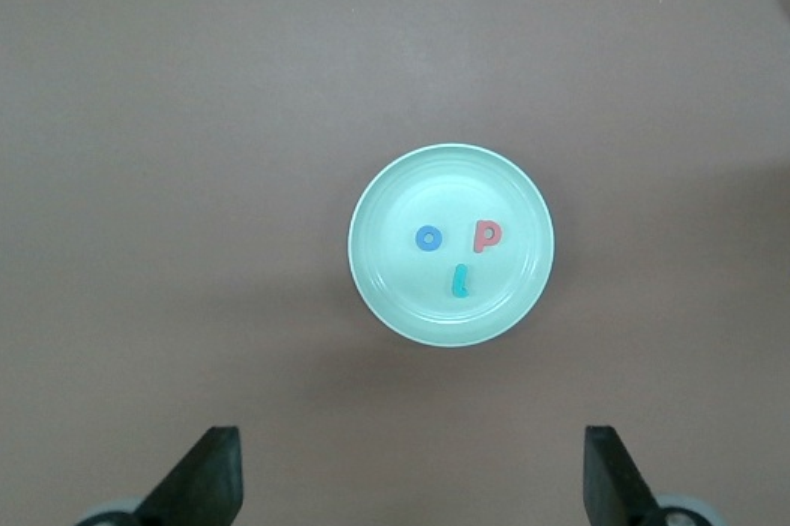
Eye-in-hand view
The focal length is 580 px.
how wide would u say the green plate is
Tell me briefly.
The real-world width of the green plate is close to 20 centimeters.

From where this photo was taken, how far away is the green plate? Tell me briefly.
The green plate lies at roughly 58 centimeters from the camera.

